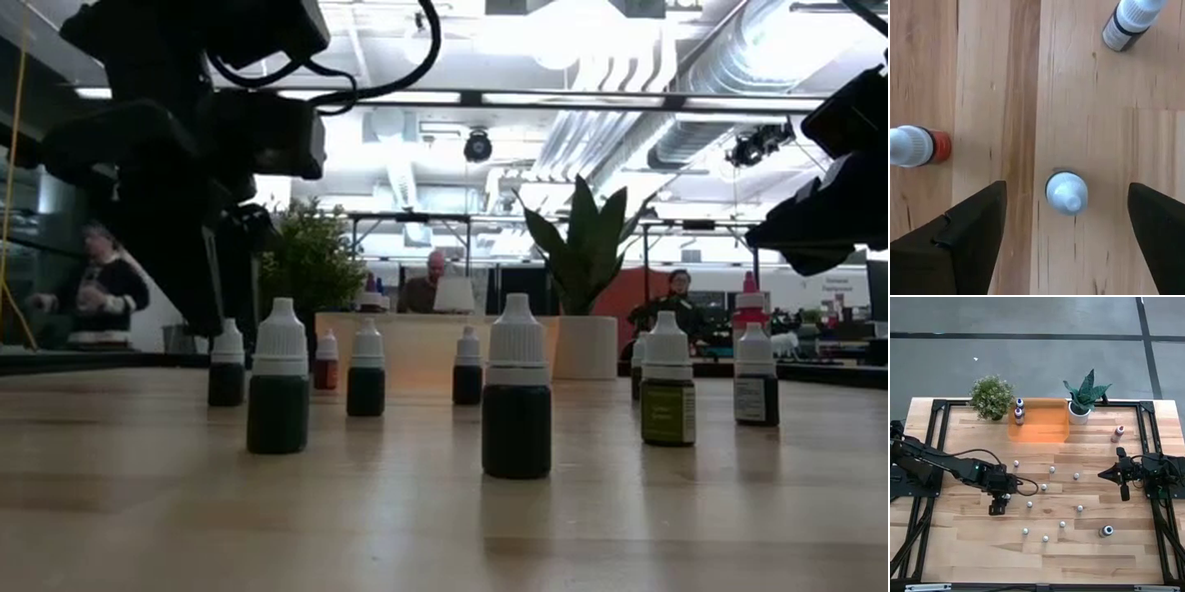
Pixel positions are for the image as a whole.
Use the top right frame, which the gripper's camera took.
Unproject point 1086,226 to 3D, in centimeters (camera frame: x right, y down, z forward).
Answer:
(2.7, 4.3, 14.3)

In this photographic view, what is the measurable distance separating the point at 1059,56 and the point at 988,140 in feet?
0.194

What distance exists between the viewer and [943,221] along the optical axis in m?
0.070

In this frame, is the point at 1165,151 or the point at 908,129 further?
the point at 1165,151

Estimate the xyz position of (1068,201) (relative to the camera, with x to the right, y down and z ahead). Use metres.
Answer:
(0.012, 0.021, 0.102)

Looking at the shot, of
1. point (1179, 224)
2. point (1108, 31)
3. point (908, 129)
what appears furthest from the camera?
point (1108, 31)

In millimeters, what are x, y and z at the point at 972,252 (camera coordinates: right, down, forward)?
(-17, 27, 69)

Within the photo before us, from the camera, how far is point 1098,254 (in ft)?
0.469

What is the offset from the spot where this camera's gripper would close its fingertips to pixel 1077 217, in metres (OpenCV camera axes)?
(0.007, 0.018, 0.034)

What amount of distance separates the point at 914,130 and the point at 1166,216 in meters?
0.100

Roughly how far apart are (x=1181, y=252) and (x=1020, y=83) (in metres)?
0.107

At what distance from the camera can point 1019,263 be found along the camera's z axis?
14.3 centimetres

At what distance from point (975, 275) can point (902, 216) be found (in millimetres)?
88

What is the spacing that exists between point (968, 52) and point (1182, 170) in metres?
0.132

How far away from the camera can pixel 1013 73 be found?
143 mm

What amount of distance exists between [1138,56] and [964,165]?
0.111 m

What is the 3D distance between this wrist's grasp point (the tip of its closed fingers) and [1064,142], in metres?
0.041

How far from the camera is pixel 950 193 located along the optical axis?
0.468 feet

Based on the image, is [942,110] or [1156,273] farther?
[942,110]

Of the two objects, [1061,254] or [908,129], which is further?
[1061,254]

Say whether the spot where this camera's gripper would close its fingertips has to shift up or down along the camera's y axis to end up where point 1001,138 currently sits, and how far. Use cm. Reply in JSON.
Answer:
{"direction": "up", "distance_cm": 2.5}

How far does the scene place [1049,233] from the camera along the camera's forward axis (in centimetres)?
14.3

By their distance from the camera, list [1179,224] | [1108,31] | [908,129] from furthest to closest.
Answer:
[1108,31]
[908,129]
[1179,224]

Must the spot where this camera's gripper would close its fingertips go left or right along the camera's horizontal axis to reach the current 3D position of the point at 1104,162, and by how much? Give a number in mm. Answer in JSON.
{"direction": "right", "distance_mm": 22}

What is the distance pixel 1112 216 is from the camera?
0.469 ft

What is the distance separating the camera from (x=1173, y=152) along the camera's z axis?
143mm

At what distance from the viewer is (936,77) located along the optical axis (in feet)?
0.468
